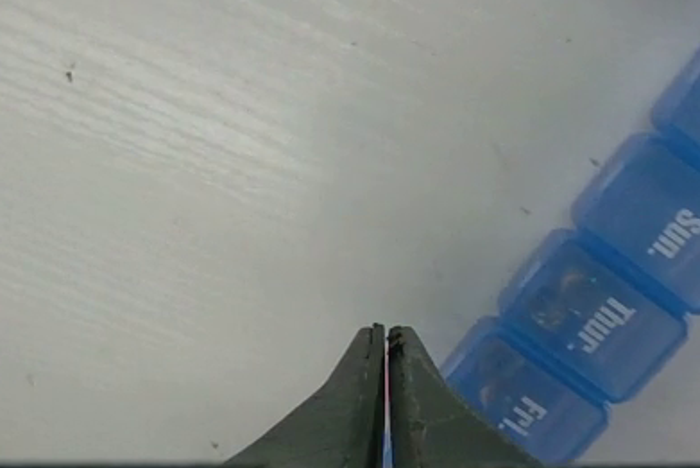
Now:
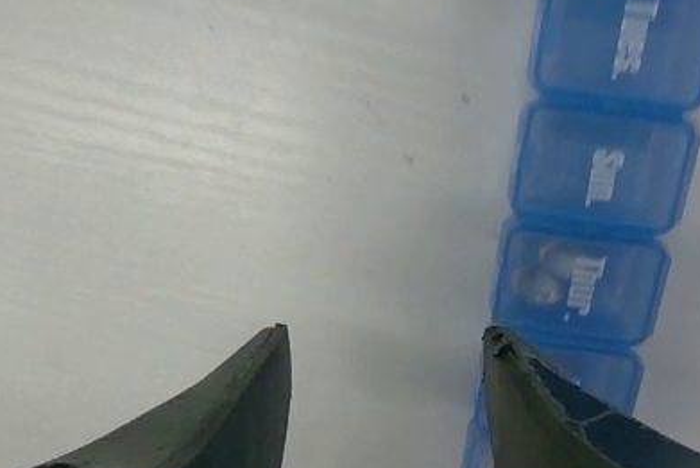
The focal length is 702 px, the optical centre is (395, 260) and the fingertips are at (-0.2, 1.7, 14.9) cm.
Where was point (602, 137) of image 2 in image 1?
[695, 200]
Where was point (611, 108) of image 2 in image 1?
out of view
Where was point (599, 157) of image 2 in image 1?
[683, 216]
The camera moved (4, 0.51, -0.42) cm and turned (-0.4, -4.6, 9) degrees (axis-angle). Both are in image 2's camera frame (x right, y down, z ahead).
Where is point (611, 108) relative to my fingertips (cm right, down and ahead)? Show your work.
Match in image 1: out of view, so can't triangulate
Depth ≈ 15.3 cm
Right of the camera = (x - centre x) * depth / focal length = (611 - 395) * 15.3 / 702 = 4.7 cm
Down from the camera = (y - centre y) * depth / focal length = (108 - 260) * 15.3 / 702 = -3.3 cm
Offset = (right, down, depth) - fingertips = (4.7, -3.3, 15.3) - (-0.2, 1.7, 14.9) = (4.9, -5.0, 0.4) cm
Would closing now pinch that exact spot? no
